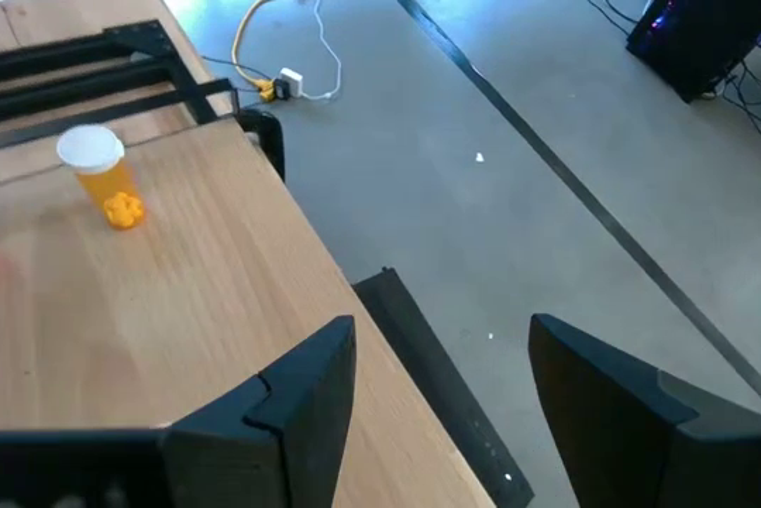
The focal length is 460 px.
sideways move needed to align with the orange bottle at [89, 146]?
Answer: left 16.4 centimetres
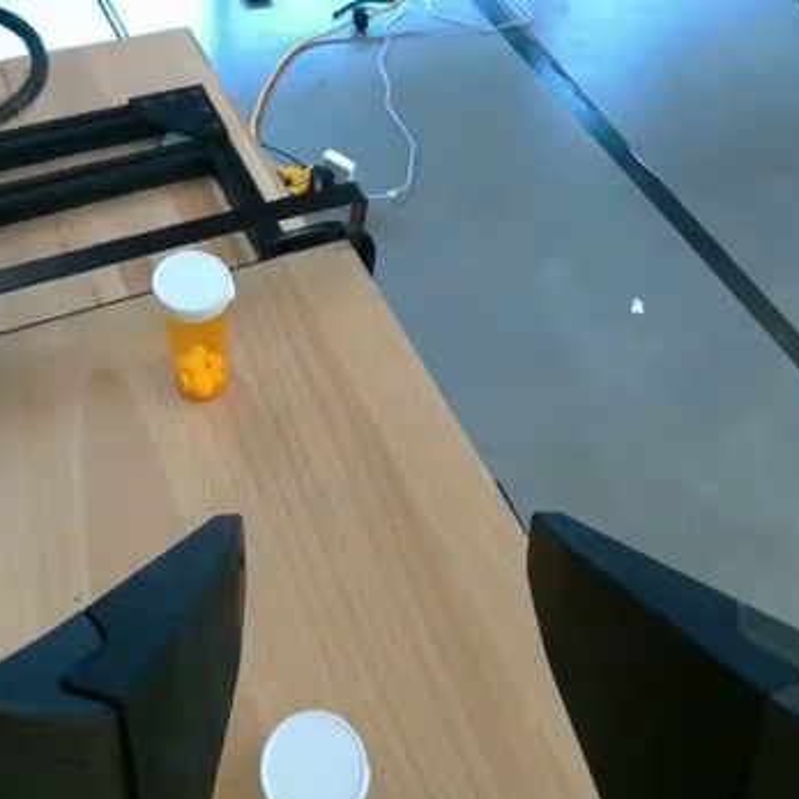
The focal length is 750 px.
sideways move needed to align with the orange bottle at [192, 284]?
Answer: left 5.6 centimetres
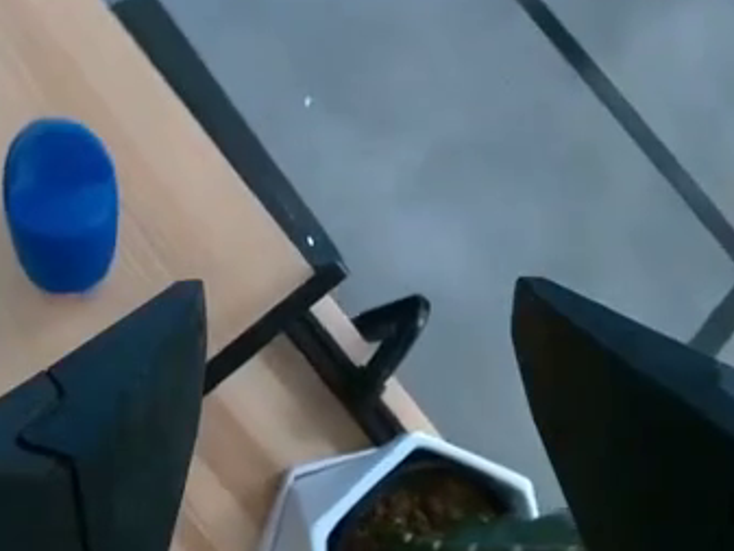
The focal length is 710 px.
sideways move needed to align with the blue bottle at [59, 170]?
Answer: left 10.0 centimetres
